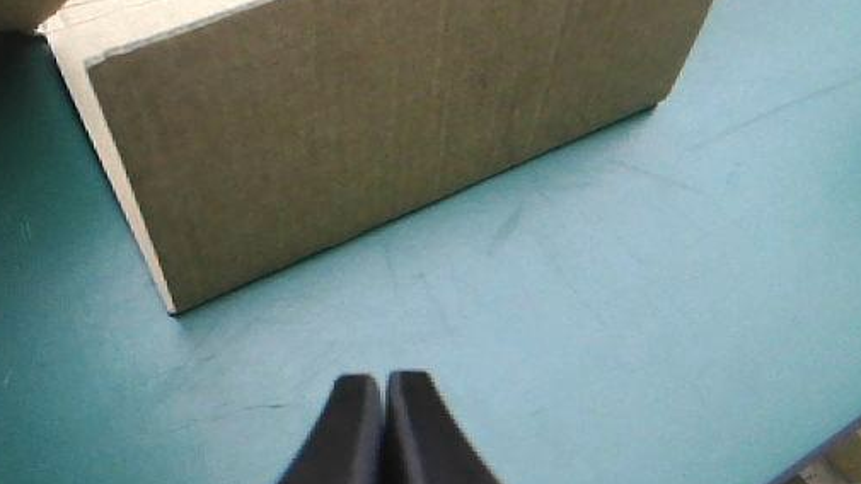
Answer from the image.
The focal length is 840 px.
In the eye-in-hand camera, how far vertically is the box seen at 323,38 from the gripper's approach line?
Up 4.4 centimetres
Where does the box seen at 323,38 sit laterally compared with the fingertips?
Left 1.2 centimetres
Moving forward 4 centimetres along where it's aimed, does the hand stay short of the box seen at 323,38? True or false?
True
